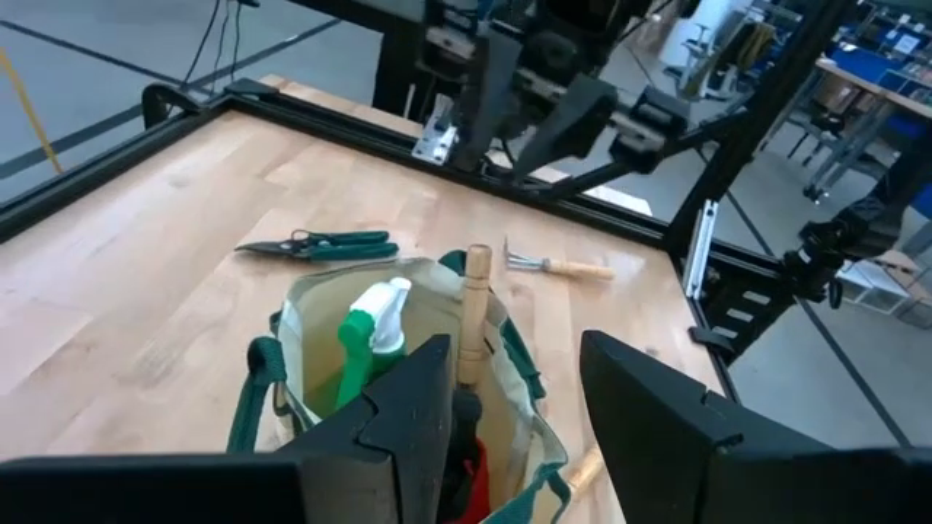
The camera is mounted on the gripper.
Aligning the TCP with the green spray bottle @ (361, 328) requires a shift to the left.
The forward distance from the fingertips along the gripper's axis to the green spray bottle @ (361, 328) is 9.9 cm.
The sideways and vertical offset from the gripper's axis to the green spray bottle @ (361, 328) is 6.1 cm to the left and 4.6 cm down.
